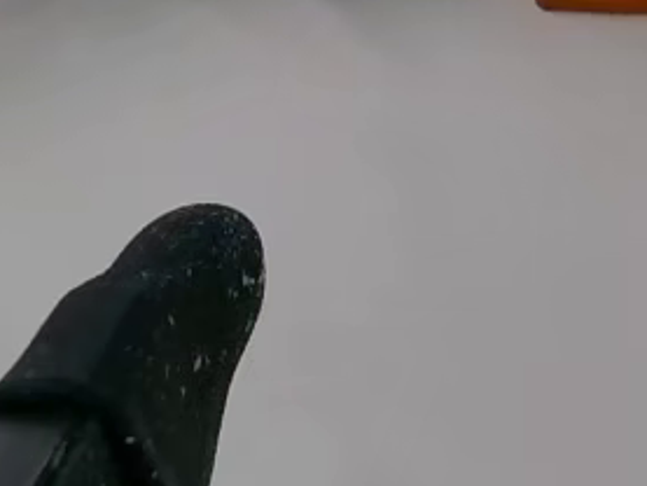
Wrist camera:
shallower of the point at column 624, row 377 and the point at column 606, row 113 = point at column 624, row 377
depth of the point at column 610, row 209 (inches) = 10.7
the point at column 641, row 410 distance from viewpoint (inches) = 9.0
